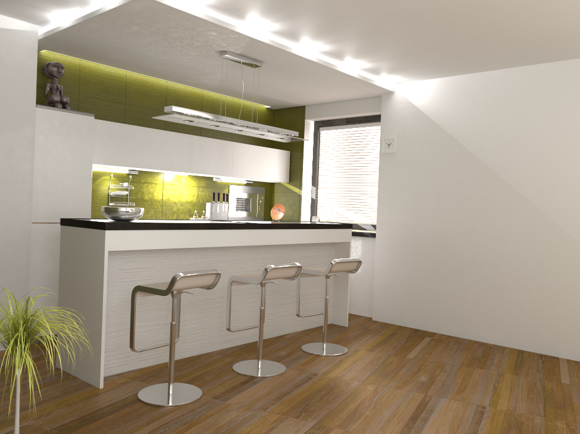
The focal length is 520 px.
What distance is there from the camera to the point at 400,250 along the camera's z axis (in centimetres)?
592

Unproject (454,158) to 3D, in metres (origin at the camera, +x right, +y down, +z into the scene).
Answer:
(1.74, -0.62, 5.52)

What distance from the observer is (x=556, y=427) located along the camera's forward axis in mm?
3204

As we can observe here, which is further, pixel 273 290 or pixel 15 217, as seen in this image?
pixel 273 290

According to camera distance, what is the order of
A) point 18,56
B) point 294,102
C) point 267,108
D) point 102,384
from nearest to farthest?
point 102,384, point 18,56, point 294,102, point 267,108

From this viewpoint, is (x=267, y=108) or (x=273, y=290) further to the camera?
(x=267, y=108)

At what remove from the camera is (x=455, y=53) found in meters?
4.77

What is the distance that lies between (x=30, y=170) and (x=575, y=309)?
497 centimetres

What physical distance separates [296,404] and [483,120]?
138 inches

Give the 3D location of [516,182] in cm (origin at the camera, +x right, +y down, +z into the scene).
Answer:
(221, -33, 510)

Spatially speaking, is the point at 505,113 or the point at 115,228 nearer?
the point at 115,228

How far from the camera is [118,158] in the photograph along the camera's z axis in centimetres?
520

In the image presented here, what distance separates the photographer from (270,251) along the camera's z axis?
5071 millimetres

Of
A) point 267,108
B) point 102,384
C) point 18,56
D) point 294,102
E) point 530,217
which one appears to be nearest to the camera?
point 102,384

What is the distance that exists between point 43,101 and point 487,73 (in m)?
4.38

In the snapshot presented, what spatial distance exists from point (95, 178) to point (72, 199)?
693 mm

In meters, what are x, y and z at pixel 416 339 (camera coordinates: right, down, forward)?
(1.28, 1.24, 5.29)

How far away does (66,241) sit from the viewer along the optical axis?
389 centimetres

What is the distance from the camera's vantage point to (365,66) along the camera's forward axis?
17.3 ft

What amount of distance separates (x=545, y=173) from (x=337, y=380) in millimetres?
2809

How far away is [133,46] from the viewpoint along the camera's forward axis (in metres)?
4.63

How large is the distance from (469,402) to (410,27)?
284cm

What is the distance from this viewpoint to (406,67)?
208 inches
